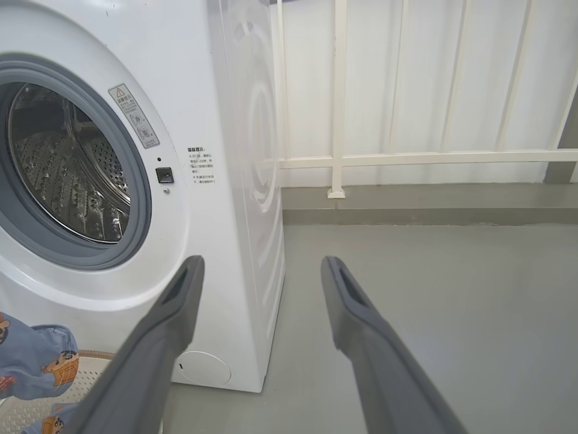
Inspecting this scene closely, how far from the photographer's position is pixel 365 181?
1303 mm

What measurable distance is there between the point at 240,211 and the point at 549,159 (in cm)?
121.5

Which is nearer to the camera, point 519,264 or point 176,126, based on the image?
point 176,126

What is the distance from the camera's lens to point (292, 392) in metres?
0.573

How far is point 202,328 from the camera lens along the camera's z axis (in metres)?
0.474

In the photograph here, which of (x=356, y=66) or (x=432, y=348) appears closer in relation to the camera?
(x=432, y=348)

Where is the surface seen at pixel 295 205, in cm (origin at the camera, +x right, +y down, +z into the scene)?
(2.5, -4.3, 117.0)

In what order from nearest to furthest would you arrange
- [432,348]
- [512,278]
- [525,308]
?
[432,348], [525,308], [512,278]

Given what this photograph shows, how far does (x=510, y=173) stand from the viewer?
1.260 metres

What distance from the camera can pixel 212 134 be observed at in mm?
330

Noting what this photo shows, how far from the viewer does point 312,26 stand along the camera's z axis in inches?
38.62

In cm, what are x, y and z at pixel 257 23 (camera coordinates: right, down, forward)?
(-5.0, -31.6, 47.4)

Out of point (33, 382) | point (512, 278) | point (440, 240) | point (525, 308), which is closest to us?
point (33, 382)

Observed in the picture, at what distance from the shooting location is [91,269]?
472mm

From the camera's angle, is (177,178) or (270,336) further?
(270,336)

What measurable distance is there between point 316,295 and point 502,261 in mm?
557

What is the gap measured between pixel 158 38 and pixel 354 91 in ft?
2.999

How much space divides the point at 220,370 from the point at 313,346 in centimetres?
23.1

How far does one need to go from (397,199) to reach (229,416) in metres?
0.934

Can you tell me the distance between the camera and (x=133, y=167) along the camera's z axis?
0.373 m

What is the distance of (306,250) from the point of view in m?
1.004

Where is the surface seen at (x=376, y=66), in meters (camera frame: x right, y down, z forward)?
(0.300, -0.516, 1.042)

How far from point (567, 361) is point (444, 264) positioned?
0.344m
